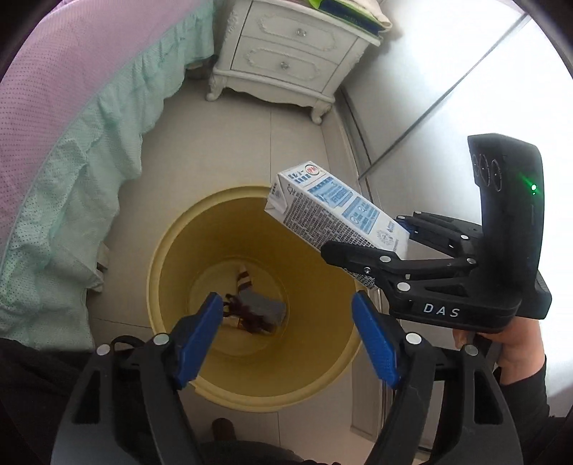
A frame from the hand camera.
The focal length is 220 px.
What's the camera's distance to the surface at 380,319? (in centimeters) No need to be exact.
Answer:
9
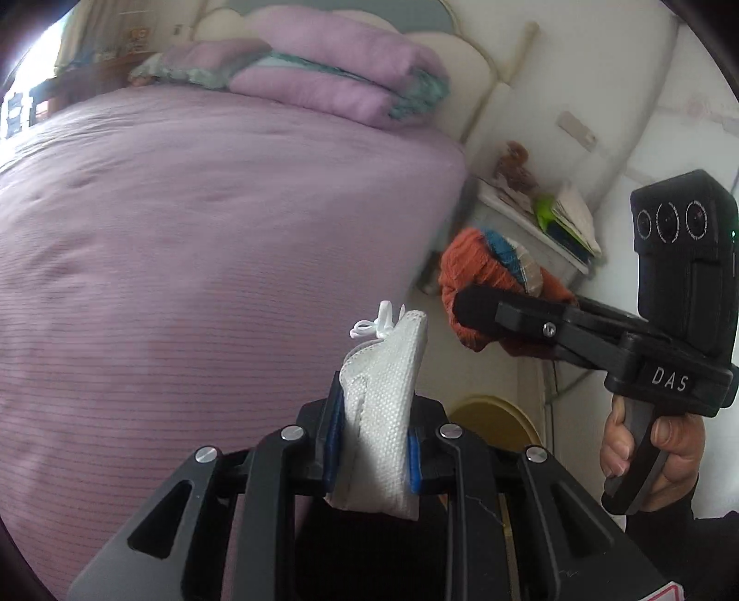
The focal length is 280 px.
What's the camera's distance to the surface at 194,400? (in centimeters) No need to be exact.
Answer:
11
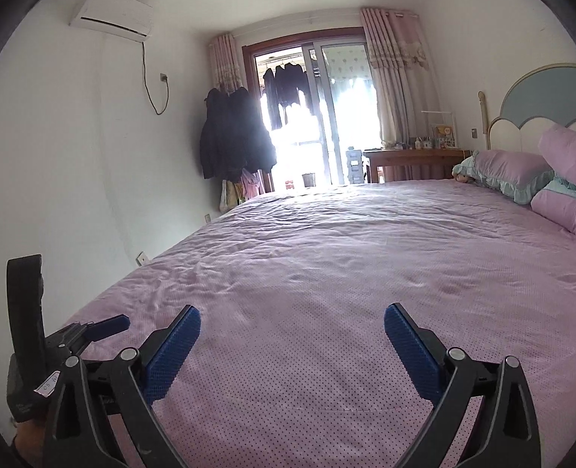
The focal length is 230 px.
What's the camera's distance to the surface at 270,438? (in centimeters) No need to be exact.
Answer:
15
